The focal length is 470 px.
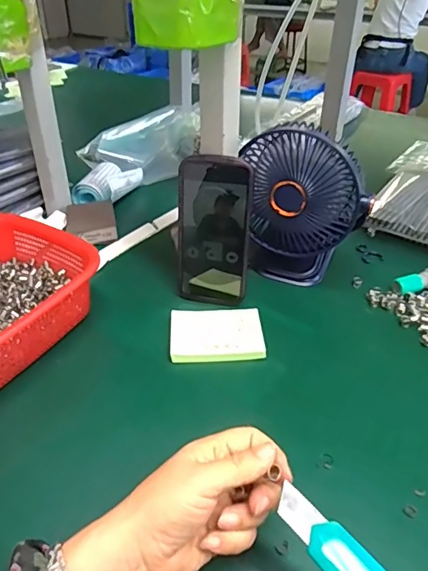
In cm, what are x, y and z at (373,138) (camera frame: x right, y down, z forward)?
(38.1, -35.3, 111.4)

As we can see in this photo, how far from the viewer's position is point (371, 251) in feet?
2.116

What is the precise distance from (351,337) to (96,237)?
36.5 cm

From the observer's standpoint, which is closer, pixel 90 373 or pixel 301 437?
pixel 301 437

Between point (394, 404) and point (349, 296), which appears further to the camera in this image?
point (349, 296)

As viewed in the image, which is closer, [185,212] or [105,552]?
[105,552]

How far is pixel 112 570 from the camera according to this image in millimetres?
264

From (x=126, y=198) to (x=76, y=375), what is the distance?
16.45 inches

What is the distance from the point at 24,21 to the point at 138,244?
0.307 meters

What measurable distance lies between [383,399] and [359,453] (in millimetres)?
64

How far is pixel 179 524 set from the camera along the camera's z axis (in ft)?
0.887

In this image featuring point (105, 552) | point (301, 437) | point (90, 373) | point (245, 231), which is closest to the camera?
point (105, 552)

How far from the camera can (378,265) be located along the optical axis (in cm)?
61.8

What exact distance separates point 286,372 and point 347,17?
51.4 centimetres

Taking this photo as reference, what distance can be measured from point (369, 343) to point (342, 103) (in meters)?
0.409

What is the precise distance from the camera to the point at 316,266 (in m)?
0.584

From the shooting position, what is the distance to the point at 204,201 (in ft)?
1.624

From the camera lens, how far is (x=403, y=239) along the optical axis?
2.187 ft

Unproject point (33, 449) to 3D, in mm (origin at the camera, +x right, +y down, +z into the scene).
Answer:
(-156, 141, 405)

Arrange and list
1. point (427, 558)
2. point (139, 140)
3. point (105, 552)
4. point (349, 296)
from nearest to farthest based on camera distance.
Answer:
point (105, 552) < point (427, 558) < point (349, 296) < point (139, 140)

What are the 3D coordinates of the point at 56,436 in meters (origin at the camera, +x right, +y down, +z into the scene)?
(-0.139, 0.133, 0.414)

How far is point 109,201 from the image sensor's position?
72.9cm

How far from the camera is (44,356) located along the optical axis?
475 millimetres
